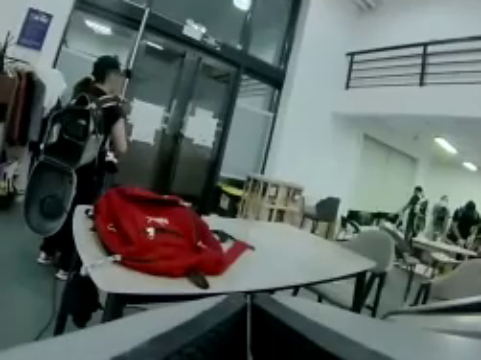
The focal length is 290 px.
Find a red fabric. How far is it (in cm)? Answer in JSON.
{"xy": [158, 236], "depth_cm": 74.4}
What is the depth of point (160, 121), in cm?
375.7
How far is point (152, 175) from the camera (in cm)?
378.9
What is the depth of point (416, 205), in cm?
398.1
